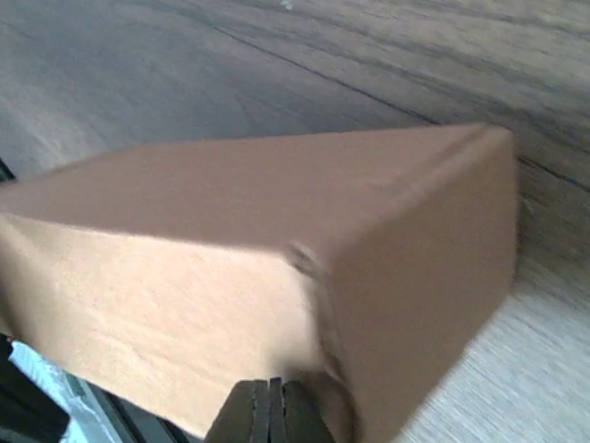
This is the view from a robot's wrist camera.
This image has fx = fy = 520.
Input: Can you measure the spot at (x=549, y=417) to the spot at (x=393, y=425)? Use centimeters.
Output: 7.0
Input: Estimate the camera's range to the spot at (x=536, y=144). Use centimeters.
Output: 15.7
Input: Which is further into the scene, the spot at (x=418, y=183) or the spot at (x=549, y=417)?
Output: spot at (x=549, y=417)
Input: Depth of the spot at (x=1, y=377) from the viewer? Use centimeters.
Output: 17.4
Input: I need to know if the spot at (x=393, y=425) is closer than 30cm to the camera.
Output: Yep.
Input: Need to know if the spot at (x=341, y=362) is further from the camera than the spot at (x=32, y=370).
Output: Nope.
